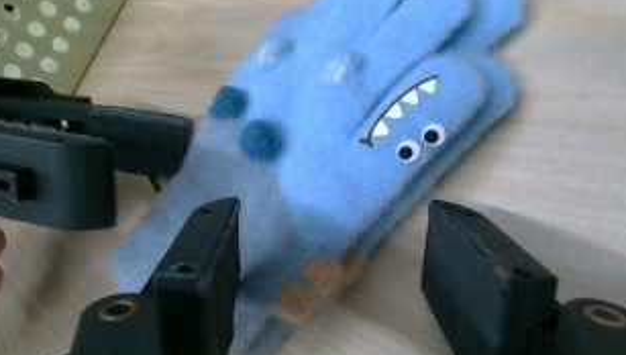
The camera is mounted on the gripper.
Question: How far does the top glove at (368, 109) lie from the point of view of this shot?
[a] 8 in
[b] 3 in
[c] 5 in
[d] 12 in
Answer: c

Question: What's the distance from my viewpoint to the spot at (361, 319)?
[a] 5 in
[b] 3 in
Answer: a

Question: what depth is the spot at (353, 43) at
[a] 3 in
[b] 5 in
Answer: b

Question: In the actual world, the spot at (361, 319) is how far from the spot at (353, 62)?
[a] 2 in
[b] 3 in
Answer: b

